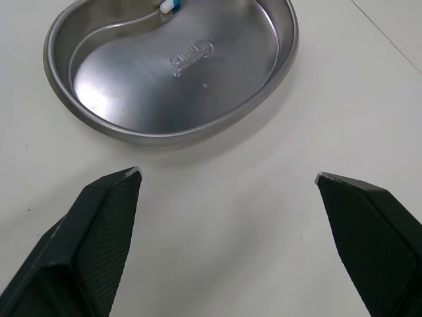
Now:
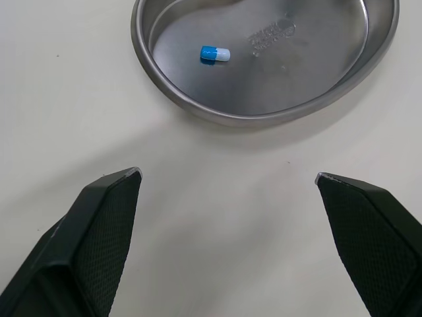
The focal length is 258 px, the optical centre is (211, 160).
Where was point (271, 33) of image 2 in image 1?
[190, 54]
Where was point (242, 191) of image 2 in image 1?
[178, 208]
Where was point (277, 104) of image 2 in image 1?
[204, 119]
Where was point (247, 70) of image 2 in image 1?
[171, 92]
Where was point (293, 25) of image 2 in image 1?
[210, 45]
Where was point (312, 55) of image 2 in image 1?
[232, 70]
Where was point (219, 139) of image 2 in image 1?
[150, 161]
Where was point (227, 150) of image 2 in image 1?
[159, 170]
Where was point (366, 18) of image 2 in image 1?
[275, 35]
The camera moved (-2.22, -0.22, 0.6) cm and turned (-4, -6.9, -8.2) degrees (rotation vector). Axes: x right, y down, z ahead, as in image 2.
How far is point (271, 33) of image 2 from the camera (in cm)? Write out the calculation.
In image 1: (190, 54)
Lens distortion: small
Without the rotation = (190, 54) rotated by (4, 6.9, 8.2) degrees = (238, 32)
Disparity in x = 238 - 271 = -33 px
Pixels from centre = 238 - 211 = 27 px
Depth = (focal length · move right - pixels from centre · move ahead) / disparity = (258 · (-2.22) - 27 · 0.6) / (-33) = (-572.76 - 16.2) / (-33) = -588.96 / (-33) = 17.8 cm
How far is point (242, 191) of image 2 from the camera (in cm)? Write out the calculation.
In image 1: (178, 208)
Lens distortion: small
Without the rotation = (178, 208) rotated by (4, 6.9, 8.2) degrees = (204, 186)
Disparity in x = 204 - 242 = -38 px
Pixels from centre = 204 - 211 = -7 px
Depth = (focal length · move right - pixels from centre · move ahead) / disparity = (258 · (-2.22) - (-7) · 0.6) / (-38) = (-572.76 - (-4.2)) / (-38) = -568.56 / (-38) = 15.0 cm
